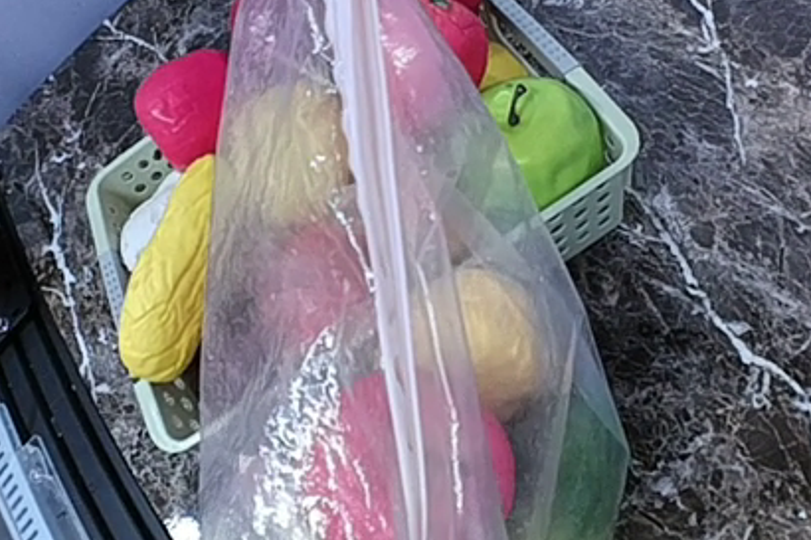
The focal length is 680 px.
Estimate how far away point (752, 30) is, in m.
0.42
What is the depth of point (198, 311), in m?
0.33
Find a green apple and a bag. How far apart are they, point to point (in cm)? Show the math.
Green apple: at (548, 127), depth ≈ 31.2 cm
Bag: at (404, 392), depth ≈ 10.6 cm
Difference in the image plane ≈ 10.0 cm
Depth difference = 31.2 - 10.6 = 20.6 cm
Total distance = √(difference in the image plane² + depth difference²) = √(10.0² + 20.6²) = 22.9 cm
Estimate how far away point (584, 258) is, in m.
0.39
